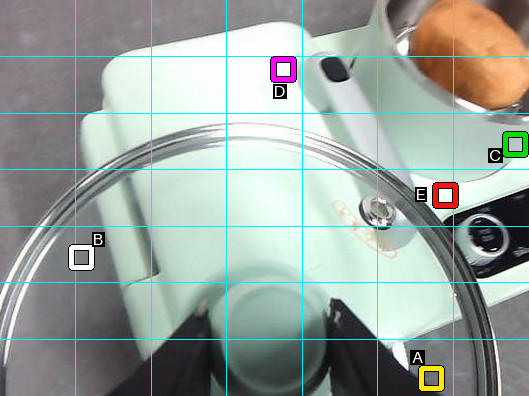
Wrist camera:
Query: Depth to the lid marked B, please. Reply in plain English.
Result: The lid marked B lies at roughly 37.2 cm from the camera.
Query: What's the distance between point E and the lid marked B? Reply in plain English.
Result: The distance from point E to the lid marked B is 28.2 cm.
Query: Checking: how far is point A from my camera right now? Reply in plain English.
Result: Point A appears at a camera distance of 36.3 cm.
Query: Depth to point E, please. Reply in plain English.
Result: Looking through the camera, point E is about 36.9 cm away.
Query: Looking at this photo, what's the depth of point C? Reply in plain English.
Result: The z-distance from the camera to point C is 33.4 cm.
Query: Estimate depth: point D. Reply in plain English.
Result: Point D lies at roughly 36.4 cm from the camera.
